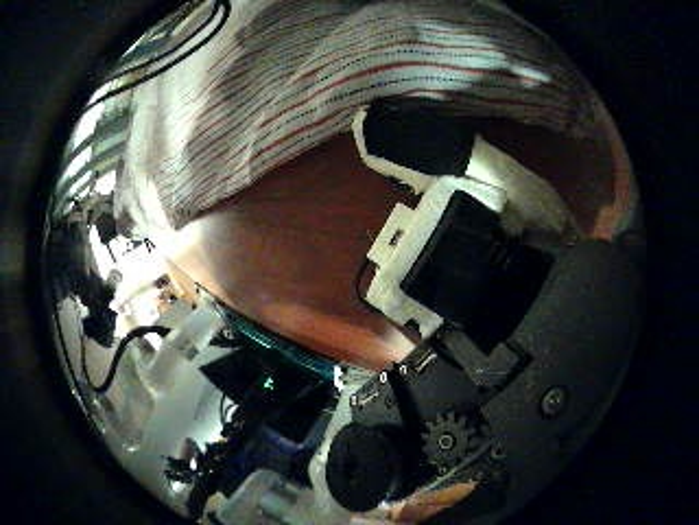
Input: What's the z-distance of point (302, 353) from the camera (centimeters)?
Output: About 29.7 centimeters.
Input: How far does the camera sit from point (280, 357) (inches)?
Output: 14.6 inches from the camera.
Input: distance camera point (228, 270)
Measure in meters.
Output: Somewhere near 0.131 meters.
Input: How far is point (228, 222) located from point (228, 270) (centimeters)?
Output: Around 5.5 centimeters, point to point.
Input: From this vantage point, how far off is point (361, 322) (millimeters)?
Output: Looks like 97 millimeters.
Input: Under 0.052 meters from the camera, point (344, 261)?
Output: no
